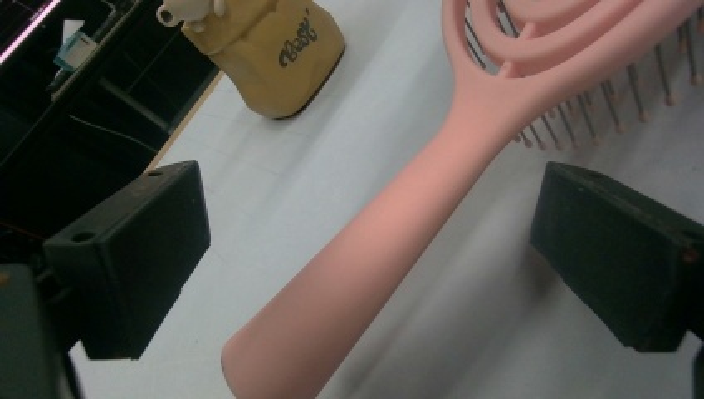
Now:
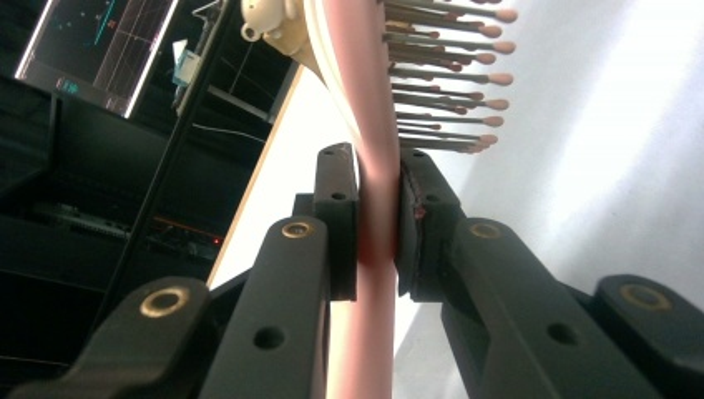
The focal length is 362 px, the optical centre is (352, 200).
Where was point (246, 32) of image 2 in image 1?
[162, 14]
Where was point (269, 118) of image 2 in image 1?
[169, 129]
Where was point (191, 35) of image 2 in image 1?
[91, 19]
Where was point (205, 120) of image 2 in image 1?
[86, 114]
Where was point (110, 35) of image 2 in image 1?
out of view
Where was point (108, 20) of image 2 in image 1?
out of view
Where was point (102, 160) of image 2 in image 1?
out of view
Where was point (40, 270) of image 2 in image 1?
out of view
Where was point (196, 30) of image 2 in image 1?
[99, 16]
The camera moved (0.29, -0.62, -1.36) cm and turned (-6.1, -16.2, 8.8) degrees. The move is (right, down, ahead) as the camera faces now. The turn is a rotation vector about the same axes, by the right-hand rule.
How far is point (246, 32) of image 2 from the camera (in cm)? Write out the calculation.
Match in image 1: (162, 14)
Lens distortion: small
Without the rotation = (162, 14) rotated by (6.1, 16.2, -8.8) degrees = (245, 9)
Disparity in y = 9 - 32 = -23 px
Pixels from centre = 9 - 200 = -191 px
Depth = (focal length · move down - pixels from centre · move ahead) / disparity = (362 · (-0.62) - (-191) · (-1.36)) / (-23) = (-224.44 - 259.76) / (-23) = -484.2 / (-23) = 21.1 cm
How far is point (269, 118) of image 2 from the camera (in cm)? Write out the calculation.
Match in image 1: (169, 129)
Lens distortion: small
Without the rotation = (169, 129) rotated by (6.1, 16.2, -8.8) degrees = (271, 116)
Disparity in x = 271 - 269 = 2 px, too small to triangulate
Estimated depth ≈ 169.5 cm
